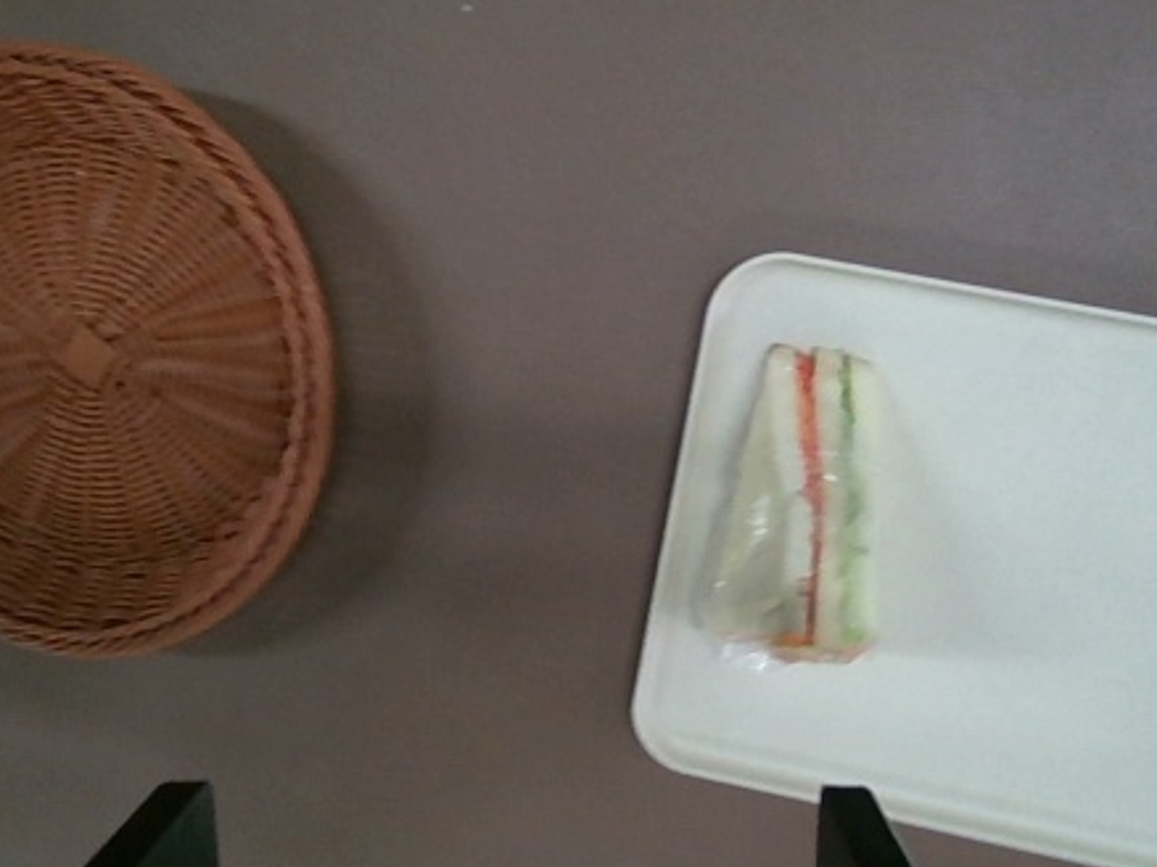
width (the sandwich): 7 centimetres
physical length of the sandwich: 15 centimetres
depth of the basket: 53 centimetres
